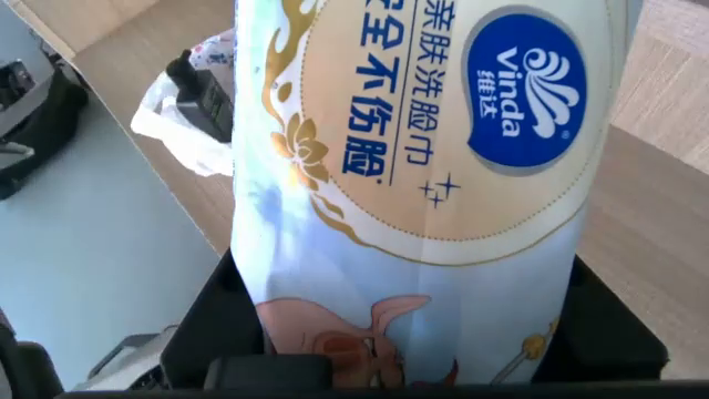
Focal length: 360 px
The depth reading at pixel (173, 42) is 0.68 metres.
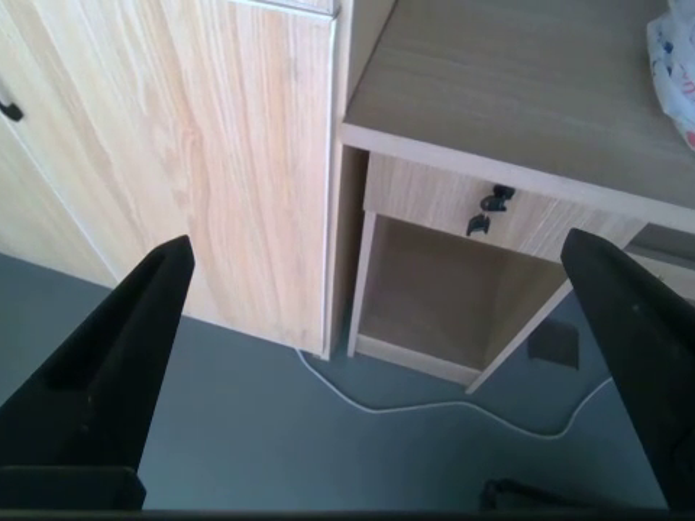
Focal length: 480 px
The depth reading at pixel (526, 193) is 0.48 metres.
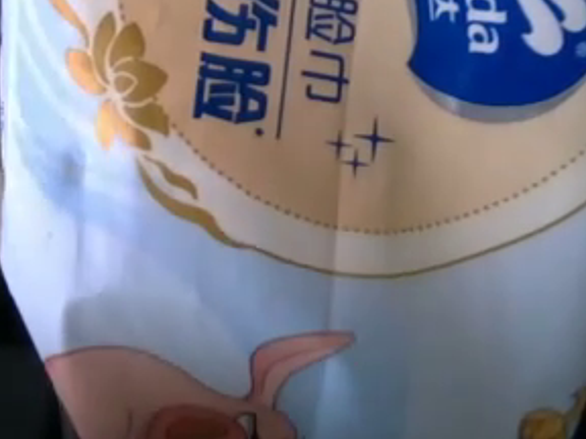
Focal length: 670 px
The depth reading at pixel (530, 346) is 0.07 metres.
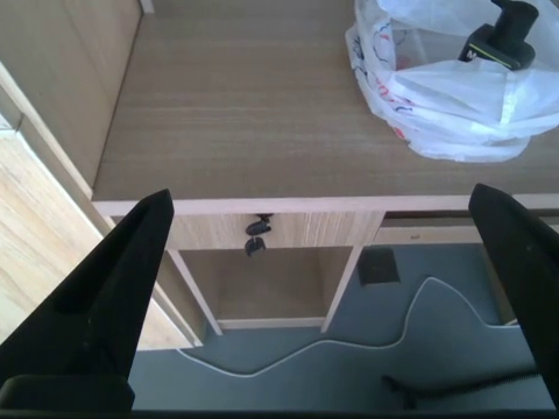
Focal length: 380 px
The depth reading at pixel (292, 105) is 0.46 metres.
